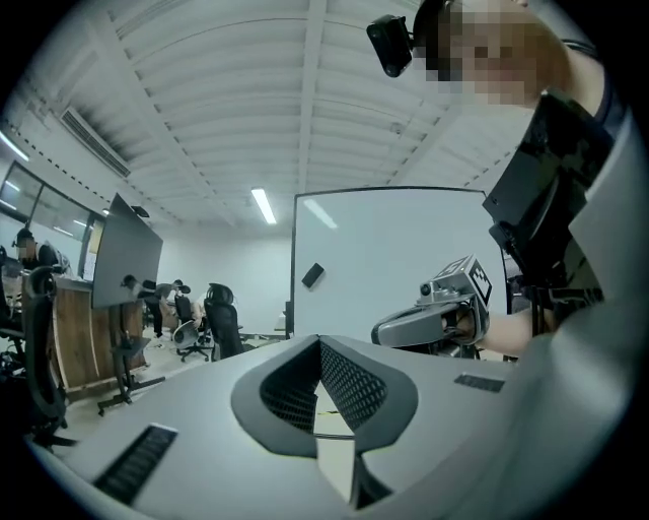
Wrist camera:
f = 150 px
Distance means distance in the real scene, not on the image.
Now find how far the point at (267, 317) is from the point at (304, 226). about 3.21 m
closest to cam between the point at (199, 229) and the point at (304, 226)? the point at (304, 226)
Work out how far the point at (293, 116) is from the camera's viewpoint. about 1.29 m
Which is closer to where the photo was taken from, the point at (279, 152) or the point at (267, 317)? the point at (279, 152)
